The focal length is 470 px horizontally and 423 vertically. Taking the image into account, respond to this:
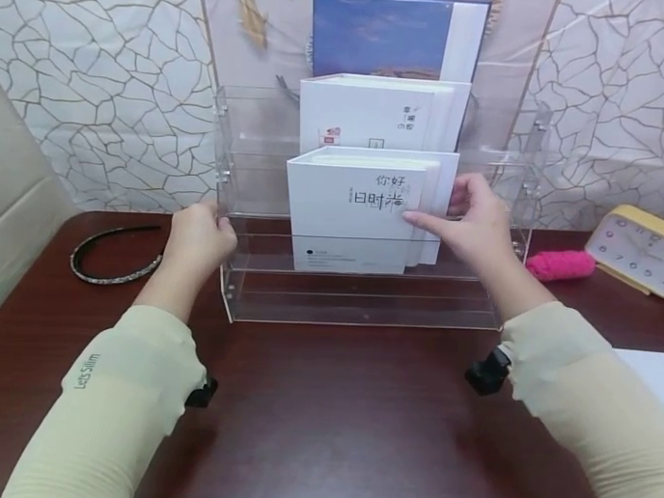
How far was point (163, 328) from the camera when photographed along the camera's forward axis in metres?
0.402

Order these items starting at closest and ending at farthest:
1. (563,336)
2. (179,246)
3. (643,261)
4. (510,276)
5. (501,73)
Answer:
(563,336), (510,276), (179,246), (501,73), (643,261)

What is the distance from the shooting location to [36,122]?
662mm

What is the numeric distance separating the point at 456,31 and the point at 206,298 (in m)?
0.462

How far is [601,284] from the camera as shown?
0.704 m

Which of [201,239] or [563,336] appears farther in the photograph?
[201,239]

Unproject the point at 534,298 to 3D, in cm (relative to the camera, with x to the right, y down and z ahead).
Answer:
(18.1, 4.9, 40.8)

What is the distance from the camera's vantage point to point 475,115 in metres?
0.616

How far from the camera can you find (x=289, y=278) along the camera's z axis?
68.7cm

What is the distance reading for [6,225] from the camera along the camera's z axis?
655 millimetres

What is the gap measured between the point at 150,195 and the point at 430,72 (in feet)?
1.660

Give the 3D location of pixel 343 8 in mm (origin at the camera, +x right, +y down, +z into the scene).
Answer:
(11, -246, 432)

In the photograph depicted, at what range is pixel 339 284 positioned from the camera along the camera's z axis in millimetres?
676

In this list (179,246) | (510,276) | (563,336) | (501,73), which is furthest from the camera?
(501,73)

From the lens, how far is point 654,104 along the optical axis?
58.1 cm

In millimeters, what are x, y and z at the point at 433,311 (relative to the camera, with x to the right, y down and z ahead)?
(140, 96, 637)

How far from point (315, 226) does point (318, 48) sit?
8.06 inches

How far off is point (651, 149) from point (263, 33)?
0.540 m

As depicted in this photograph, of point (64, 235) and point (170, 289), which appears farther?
point (64, 235)

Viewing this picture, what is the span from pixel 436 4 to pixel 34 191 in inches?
24.04

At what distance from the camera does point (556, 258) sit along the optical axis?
66.3cm

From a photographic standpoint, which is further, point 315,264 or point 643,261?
point 643,261

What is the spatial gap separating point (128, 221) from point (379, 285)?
413 millimetres
